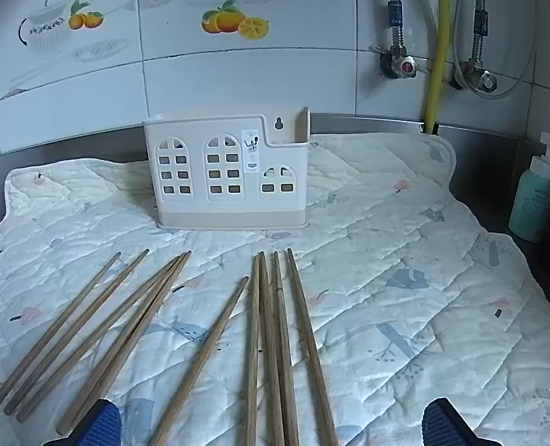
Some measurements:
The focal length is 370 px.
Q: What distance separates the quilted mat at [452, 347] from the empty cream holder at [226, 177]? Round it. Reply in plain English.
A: 30 cm or so.
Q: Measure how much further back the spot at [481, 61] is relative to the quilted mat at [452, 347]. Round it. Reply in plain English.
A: The spot at [481, 61] is farther by 22 cm.
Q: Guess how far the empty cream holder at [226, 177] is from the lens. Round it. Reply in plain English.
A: It's about 43 cm away.
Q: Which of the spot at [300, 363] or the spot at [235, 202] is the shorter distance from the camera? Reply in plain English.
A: The spot at [300, 363] is closer.
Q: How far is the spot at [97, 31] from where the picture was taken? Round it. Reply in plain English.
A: It's about 50 cm away.
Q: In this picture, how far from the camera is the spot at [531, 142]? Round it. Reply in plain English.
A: 53 cm or so.
